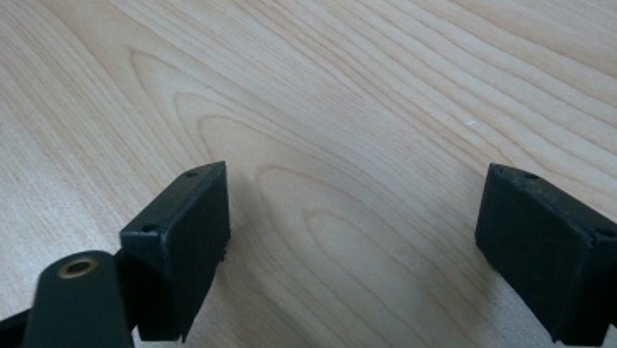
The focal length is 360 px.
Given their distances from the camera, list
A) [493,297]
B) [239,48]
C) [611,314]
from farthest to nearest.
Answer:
1. [239,48]
2. [493,297]
3. [611,314]

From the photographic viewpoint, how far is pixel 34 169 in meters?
0.121

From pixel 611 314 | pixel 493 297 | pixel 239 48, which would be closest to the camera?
pixel 611 314

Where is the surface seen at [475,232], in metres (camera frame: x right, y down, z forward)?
(0.050, 0.018, 0.107)

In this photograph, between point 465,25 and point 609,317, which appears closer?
point 609,317

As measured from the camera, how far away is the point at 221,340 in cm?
9.7

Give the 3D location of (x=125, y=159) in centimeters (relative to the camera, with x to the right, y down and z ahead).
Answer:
(-6.1, -0.5, 12.2)

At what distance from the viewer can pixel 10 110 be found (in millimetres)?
133

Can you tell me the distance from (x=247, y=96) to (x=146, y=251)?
8.1 cm

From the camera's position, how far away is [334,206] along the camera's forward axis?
11.2 cm

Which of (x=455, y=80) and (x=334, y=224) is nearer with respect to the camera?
(x=334, y=224)

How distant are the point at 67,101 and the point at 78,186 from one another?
37mm

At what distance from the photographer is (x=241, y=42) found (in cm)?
14.5

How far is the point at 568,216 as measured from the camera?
64 millimetres

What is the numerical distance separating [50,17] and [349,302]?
0.168 m

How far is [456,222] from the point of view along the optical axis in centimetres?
10.9

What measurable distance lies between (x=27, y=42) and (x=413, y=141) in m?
0.159

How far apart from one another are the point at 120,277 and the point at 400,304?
70mm

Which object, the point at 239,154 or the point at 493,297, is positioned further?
the point at 239,154

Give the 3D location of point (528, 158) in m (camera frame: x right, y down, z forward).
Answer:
(0.073, -0.005, 0.117)

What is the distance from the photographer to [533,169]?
0.116 m

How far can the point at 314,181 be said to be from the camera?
4.58 inches

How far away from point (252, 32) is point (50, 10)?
90mm
